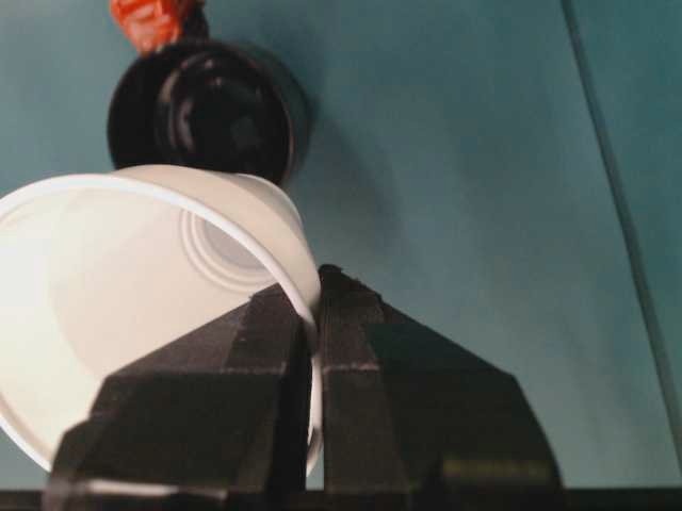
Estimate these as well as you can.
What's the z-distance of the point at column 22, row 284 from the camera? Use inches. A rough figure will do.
5 in
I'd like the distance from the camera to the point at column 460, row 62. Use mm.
294 mm
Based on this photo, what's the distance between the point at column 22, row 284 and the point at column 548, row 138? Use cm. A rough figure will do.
24 cm
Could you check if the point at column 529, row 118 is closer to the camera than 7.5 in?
no
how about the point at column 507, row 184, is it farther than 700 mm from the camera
no
